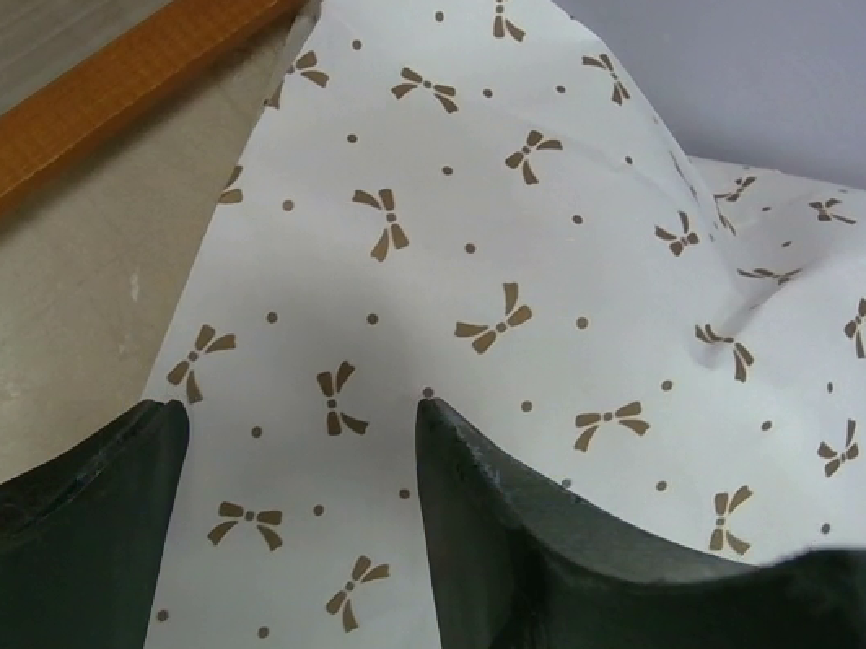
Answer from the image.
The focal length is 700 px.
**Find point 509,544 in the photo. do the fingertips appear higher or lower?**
The fingertips are higher in the photo.

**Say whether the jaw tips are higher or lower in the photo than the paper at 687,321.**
In the photo, the jaw tips appear lower than the paper at 687,321.

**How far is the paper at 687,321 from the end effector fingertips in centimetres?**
It's 11.7 cm.

